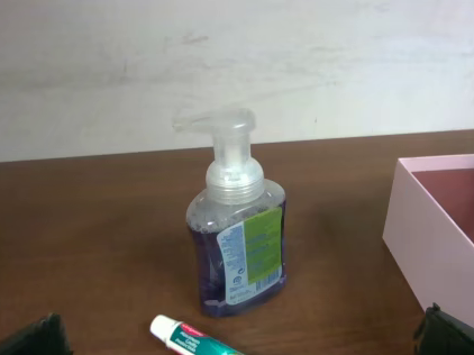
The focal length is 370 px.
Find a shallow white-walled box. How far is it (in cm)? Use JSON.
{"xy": [439, 237], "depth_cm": 26.7}
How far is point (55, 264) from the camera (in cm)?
37.7
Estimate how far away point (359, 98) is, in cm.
58.8
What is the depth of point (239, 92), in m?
0.57
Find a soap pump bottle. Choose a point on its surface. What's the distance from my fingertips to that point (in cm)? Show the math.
Where the fingertips would meet: at (243, 331), depth ≈ 9.5 cm
Soap pump bottle: at (237, 209), depth ≈ 25.5 cm
Forward = object depth − fingertip depth = 25.5 − 9.5 = 16.0 cm
Right of the fingertips ≈ -0.6 cm
Down from the fingertips ≈ -2.9 cm
Distance = √(forward² + right² + down²) = √(16.0² + (-0.6)² + (-2.9)²) = 16.3 cm
